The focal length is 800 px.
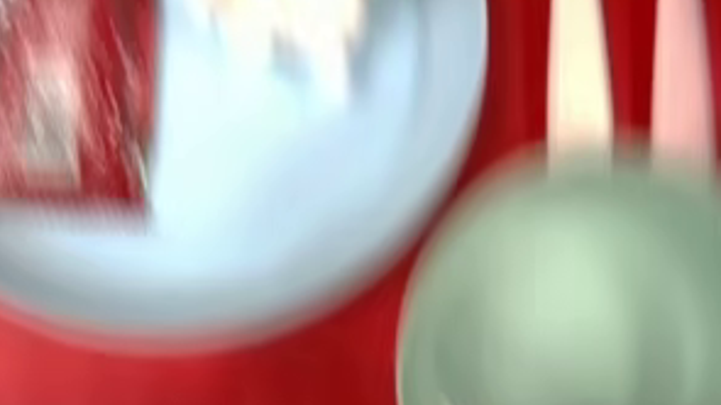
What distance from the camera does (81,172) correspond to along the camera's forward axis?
23.5 centimetres

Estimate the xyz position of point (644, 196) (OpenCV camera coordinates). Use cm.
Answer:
(8.5, -0.2, 23.2)

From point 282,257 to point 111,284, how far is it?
0.156 ft

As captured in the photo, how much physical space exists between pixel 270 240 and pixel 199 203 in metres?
0.02

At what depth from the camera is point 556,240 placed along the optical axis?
0.795 feet

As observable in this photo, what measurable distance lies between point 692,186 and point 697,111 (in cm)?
3.8

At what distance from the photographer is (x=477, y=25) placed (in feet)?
0.76

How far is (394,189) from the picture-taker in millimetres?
232

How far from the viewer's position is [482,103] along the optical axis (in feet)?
0.81

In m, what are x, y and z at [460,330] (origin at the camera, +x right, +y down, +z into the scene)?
(0.030, 0.038, 0.235)

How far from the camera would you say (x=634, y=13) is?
9.91 inches

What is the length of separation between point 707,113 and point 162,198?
0.17 metres

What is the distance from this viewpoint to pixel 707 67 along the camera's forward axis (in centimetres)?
24.9

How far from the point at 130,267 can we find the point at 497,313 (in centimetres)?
10.8

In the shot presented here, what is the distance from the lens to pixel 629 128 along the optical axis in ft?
0.82

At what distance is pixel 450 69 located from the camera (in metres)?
0.23

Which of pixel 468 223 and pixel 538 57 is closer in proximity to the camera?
pixel 468 223

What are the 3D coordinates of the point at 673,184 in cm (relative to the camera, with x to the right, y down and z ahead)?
(9.0, -0.5, 22.2)

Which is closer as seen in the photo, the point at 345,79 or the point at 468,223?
the point at 468,223

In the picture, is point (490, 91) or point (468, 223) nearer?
point (468, 223)
